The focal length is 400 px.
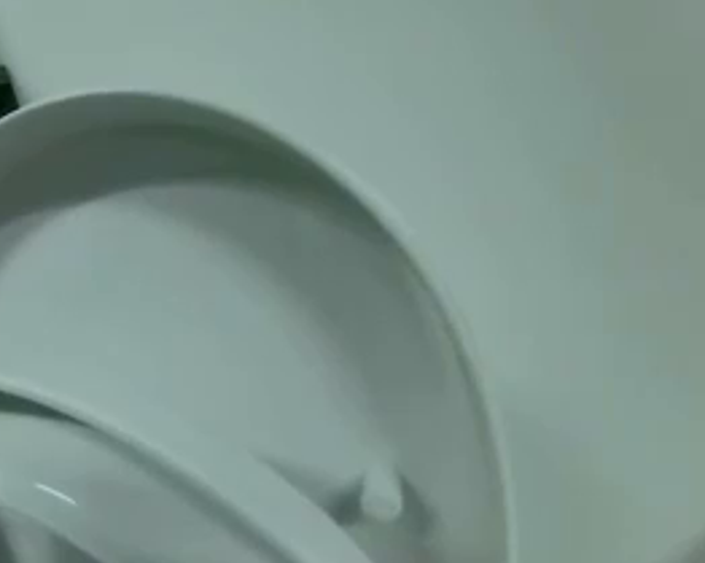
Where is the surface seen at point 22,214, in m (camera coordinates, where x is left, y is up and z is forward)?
(0.148, 0.042, 0.152)

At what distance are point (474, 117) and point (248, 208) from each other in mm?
208

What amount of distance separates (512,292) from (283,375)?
22.7 cm

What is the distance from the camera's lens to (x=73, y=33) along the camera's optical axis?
291mm

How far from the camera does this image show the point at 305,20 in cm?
28.3

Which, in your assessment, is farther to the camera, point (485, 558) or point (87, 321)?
point (87, 321)

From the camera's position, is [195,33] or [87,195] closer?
[87,195]

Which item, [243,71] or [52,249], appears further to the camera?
[243,71]

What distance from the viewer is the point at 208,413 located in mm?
160

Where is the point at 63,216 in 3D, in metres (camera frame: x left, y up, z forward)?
(0.124, 0.036, 0.153)

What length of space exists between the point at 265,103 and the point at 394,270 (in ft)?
0.754

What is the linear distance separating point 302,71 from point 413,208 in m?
0.124

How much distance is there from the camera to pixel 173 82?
0.302 meters

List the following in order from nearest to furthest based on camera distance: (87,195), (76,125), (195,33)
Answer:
(76,125) < (87,195) < (195,33)

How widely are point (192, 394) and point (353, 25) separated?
0.265 m

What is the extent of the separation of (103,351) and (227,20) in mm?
262

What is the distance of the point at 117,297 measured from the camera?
157 mm

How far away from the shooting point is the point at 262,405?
157 mm

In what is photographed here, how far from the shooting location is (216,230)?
5.87 inches

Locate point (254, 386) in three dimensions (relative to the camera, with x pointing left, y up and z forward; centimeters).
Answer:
(3.8, -4.1, 15.7)

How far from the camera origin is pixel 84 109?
120 mm

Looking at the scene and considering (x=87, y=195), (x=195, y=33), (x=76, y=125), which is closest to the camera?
(x=76, y=125)

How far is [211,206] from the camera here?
147 mm
